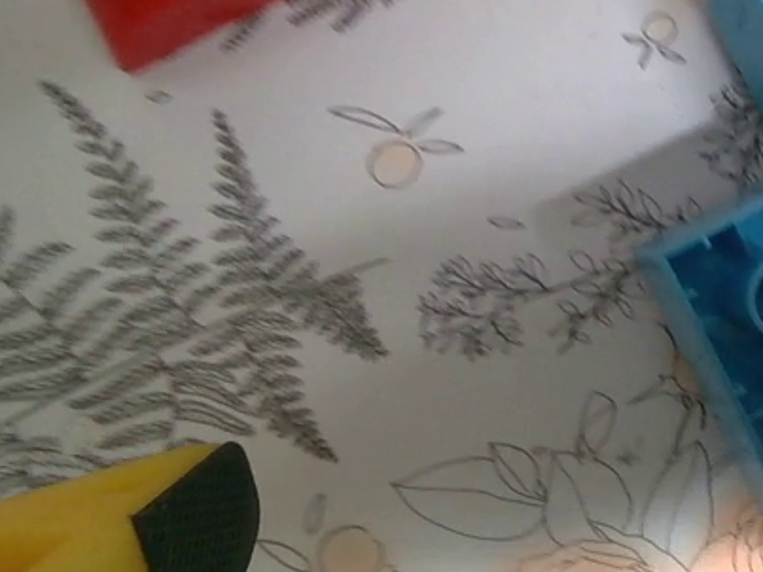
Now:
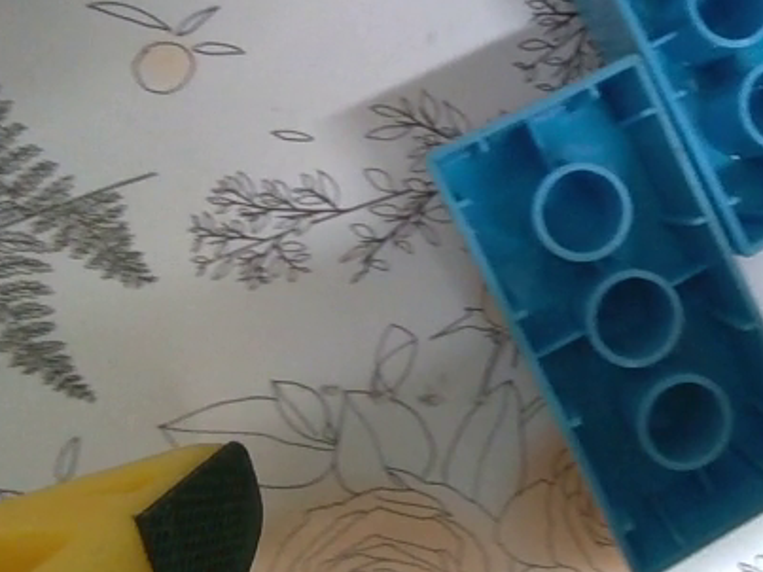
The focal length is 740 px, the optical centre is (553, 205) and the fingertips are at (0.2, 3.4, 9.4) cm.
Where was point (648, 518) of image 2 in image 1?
out of view
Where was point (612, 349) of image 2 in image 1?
out of view
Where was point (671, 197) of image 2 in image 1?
out of view
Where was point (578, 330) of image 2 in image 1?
out of view
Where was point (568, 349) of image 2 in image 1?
out of view
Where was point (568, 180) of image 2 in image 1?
out of view
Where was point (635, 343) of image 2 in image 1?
out of view
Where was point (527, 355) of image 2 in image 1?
[731, 422]
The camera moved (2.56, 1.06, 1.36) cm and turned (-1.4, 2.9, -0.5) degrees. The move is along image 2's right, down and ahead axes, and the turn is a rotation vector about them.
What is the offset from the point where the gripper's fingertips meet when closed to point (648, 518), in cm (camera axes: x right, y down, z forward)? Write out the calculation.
In image 1: out of view, so can't triangulate
Depth ~ 10.2 cm
Right of the camera = (x - centre x) * depth / focal length = (648 - 553) * 10.2 / 740 = 1.3 cm
Down from the camera = (y - centre y) * depth / focal length = (518 - 205) * 10.2 / 740 = 4.3 cm
Offset = (right, down, depth) - fingertips = (1.3, 4.3, 10.2) - (0.2, 3.4, 9.4) = (1.1, 0.9, 0.8) cm
Between the fingers? maybe
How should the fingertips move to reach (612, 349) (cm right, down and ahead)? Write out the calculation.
In image 1: out of view, so can't triangulate
Depth ~ 10.0 cm
Right of the camera = (x - centre x) * depth / focal length = (612 - 553) * 10.0 / 740 = 0.8 cm
Down from the camera = (y - centre y) * depth / focal length = (349 - 205) * 10.0 / 740 = 1.9 cm
Offset = (right, down, depth) - fingertips = (0.8, 1.9, 10.0) - (0.2, 3.4, 9.4) = (0.6, -1.5, 0.6) cm
Between the fingers? maybe
